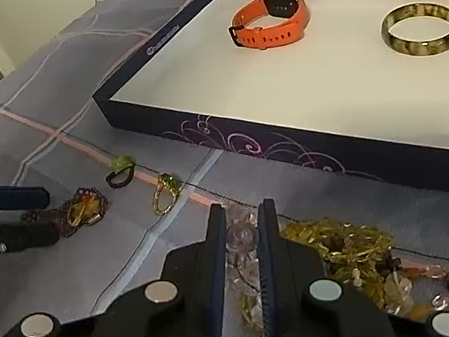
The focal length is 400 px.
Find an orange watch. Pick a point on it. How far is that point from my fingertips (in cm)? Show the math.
Where the fingertips would meet: at (241, 227), depth ≈ 12.9 cm
Orange watch: at (288, 6), depth ≈ 33.9 cm
Ahead = object depth - fingertip depth = 33.9 - 12.9 = 21.0 cm
Right of the fingertips ≈ 4.2 cm
Down from the fingertips ≈ -13.4 cm
Straight-line distance = √(ahead² + right² + down²) = √(21.0² + 4.2² + (-13.4)²) = 25.3 cm
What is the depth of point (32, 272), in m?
0.221
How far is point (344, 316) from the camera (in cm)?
7.1
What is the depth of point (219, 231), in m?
0.109
